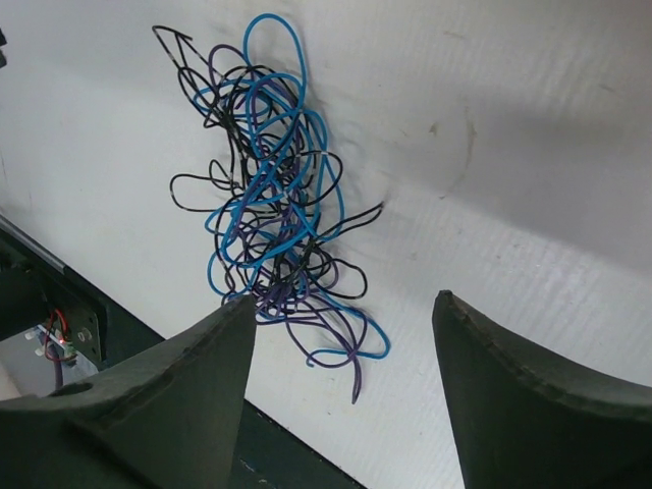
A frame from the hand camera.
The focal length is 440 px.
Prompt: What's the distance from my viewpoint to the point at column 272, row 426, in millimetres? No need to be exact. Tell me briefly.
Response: Looks like 327mm.

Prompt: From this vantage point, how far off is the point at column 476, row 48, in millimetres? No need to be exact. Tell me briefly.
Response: About 170mm from the camera.

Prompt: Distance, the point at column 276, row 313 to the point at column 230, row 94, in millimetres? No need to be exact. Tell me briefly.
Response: Straight line: 125mm.

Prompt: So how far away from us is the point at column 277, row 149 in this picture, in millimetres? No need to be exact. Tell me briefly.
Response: 205mm.

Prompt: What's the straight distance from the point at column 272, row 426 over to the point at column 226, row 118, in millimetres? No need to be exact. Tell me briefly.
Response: Around 224mm.

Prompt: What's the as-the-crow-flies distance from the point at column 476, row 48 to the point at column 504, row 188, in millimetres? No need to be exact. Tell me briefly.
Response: Best guess: 57mm.

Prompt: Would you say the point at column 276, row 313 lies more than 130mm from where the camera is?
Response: yes

